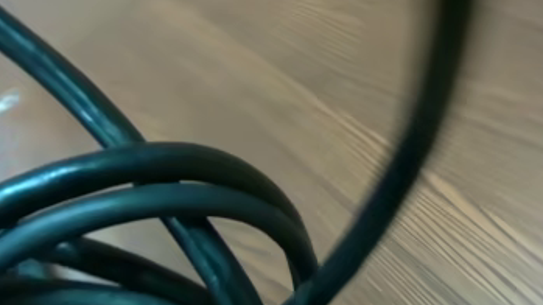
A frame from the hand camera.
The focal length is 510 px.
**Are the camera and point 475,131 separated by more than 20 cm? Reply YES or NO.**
YES

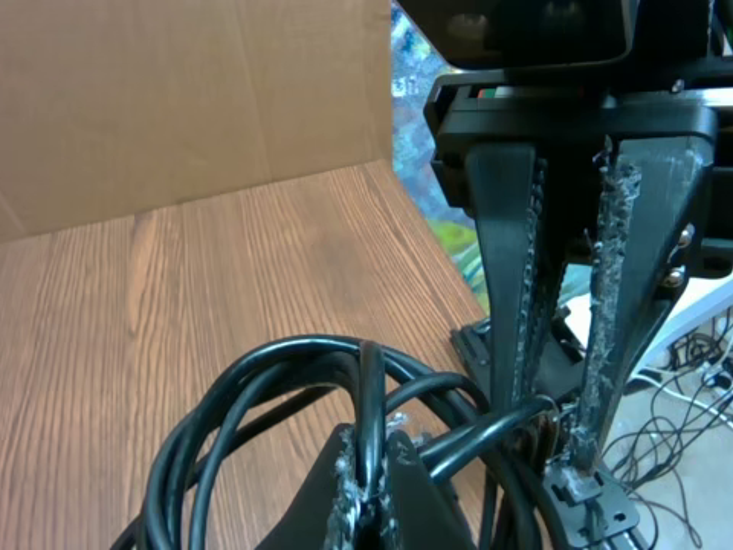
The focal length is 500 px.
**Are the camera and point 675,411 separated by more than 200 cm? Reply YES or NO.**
NO

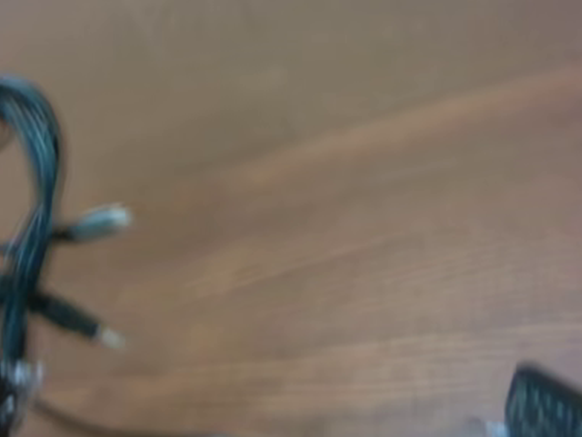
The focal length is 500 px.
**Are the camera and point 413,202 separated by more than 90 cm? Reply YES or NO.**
NO

